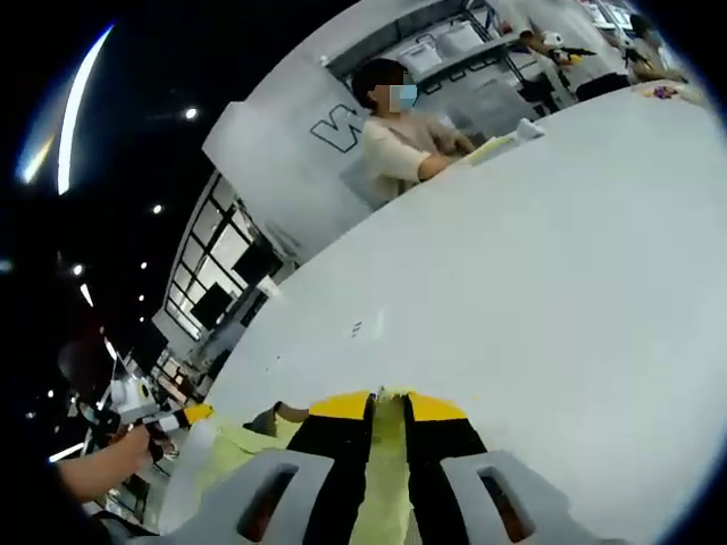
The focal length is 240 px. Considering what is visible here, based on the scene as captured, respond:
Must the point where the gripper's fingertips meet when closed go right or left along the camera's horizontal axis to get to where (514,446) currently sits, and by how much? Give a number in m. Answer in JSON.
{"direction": "right", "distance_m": 0.068}

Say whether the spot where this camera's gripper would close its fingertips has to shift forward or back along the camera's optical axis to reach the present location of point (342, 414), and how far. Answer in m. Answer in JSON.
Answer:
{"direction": "back", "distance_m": 0.044}

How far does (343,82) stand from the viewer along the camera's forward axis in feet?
5.850

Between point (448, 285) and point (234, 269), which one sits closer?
point (448, 285)

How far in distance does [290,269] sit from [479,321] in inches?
103.74

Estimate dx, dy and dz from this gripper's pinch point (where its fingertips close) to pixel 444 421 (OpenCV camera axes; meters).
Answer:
(0.014, -0.003, -0.050)

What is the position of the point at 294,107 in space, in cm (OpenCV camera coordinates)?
(-89.1, -191.3, 196.8)

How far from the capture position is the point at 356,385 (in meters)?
0.234

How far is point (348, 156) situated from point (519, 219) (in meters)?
2.487

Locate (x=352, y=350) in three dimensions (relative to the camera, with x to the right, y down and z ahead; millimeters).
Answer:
(-30, 82, 288)

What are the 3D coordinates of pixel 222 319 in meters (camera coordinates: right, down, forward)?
(-1.938, 0.450, 2.531)

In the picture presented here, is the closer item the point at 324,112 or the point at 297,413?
the point at 297,413

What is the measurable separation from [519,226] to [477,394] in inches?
7.94

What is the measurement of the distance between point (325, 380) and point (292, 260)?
96.88 inches

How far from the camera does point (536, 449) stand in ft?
0.285

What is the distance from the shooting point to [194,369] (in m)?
3.564

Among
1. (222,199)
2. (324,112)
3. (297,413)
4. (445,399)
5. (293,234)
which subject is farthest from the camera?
(222,199)

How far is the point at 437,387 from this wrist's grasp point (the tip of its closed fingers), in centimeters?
6.1

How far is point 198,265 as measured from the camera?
3946 mm

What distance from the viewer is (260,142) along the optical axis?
2.139 m

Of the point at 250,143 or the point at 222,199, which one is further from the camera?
the point at 222,199

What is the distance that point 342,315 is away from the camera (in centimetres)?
38.4

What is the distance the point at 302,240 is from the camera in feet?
8.759

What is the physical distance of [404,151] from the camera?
2.515 ft

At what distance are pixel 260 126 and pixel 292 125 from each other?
391 millimetres

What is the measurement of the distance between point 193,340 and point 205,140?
4.715m

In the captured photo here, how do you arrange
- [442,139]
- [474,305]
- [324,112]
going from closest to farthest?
[474,305], [442,139], [324,112]
